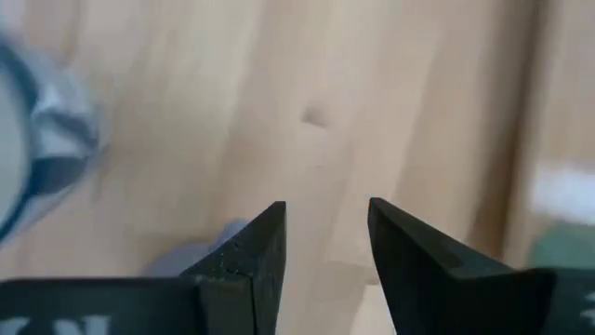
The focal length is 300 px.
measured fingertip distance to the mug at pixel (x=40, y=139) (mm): 90
